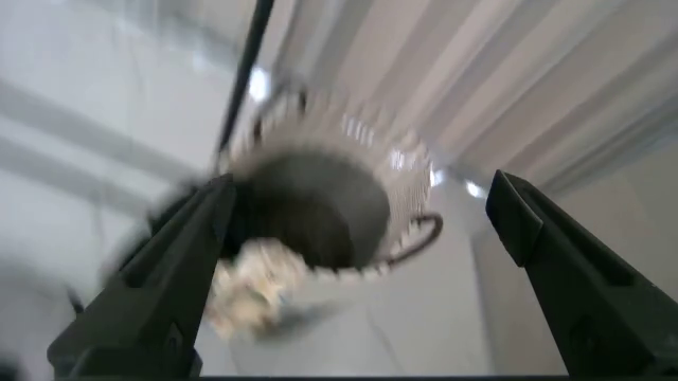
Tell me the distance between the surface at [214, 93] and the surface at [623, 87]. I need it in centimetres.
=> 139.0 centimetres
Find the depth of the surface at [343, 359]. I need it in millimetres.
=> 861 millimetres
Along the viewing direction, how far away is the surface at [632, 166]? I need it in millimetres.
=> 968 millimetres
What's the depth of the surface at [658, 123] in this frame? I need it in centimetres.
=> 114.7 centimetres
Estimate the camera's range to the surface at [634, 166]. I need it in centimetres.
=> 96.5 centimetres
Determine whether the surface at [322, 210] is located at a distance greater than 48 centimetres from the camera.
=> yes
